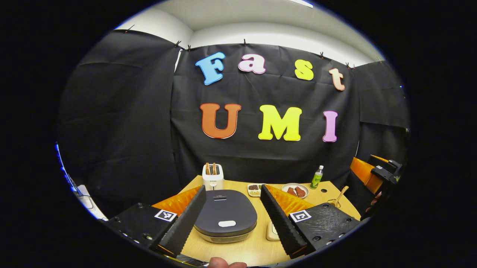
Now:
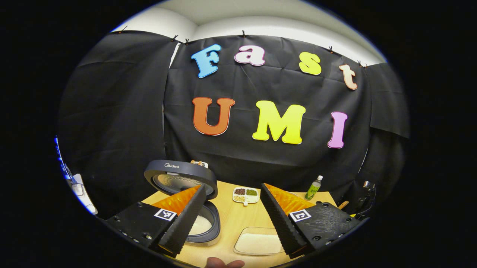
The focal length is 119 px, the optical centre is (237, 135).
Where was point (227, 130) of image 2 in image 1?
[235, 133]
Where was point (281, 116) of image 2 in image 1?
[281, 117]
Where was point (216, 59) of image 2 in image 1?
[221, 67]
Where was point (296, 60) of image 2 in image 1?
[292, 67]
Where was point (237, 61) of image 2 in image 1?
[240, 69]
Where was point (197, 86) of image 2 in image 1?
[204, 93]
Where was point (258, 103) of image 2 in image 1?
[261, 107]
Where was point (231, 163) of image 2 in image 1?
[240, 163]
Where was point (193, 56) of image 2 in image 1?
[197, 63]
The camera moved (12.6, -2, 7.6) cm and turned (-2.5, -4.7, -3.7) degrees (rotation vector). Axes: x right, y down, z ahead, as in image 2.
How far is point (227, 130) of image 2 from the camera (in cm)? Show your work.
In image 1: (235, 133)
Lens distortion: small
Corrected for the turn = (235, 133) rotated by (2.5, 4.7, 3.7) degrees = (245, 128)
Parallax in x = 245 − 227 = 18 px
Pixels from centre = 245 − 237 = 8 px
Depth = (focal length × move right − pixels from centre × move ahead) / parallax = (119 × 12.6 − 8 × 7.6) / 18 = (1499.4 − 60.8) / 18 = 1438.6 / 18 = 79.9 cm
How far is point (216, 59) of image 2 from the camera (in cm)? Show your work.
In image 1: (221, 67)
Lens distortion: too large to triangulate
Estimated depth ≈ 70.5 cm
